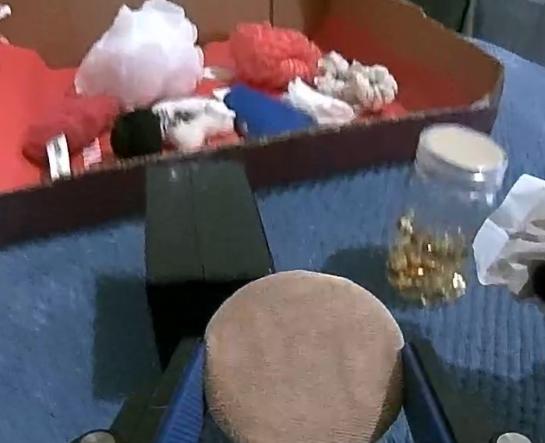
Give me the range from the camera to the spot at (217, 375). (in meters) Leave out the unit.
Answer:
0.113
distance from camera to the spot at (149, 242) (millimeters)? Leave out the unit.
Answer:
155
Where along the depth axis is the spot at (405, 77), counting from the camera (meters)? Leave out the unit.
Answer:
0.395
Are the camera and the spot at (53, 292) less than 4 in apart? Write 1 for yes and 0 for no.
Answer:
0
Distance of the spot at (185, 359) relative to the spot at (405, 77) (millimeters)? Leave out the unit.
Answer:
353
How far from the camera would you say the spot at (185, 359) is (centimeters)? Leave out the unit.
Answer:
11.0
